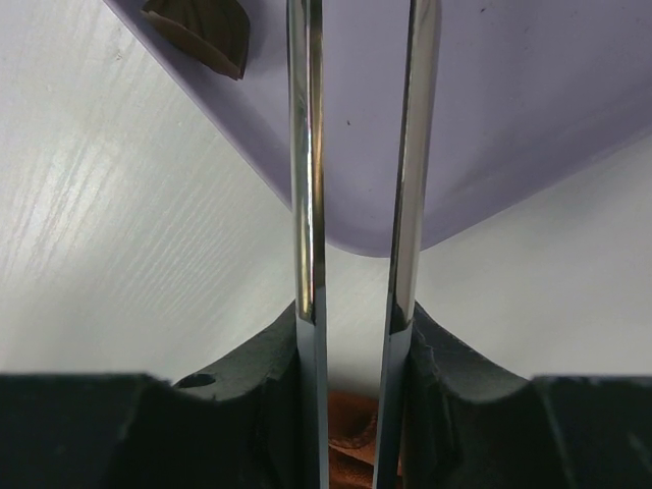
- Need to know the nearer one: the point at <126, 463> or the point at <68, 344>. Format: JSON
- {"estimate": "point at <126, 463>"}
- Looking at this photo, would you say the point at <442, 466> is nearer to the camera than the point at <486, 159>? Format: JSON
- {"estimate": true}
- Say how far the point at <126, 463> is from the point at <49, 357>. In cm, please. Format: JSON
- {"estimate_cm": 28.2}
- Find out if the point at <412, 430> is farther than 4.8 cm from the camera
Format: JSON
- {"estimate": true}
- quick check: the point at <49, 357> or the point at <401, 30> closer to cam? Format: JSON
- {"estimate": "point at <401, 30>"}
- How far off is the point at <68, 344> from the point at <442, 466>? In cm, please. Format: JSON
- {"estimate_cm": 25.6}
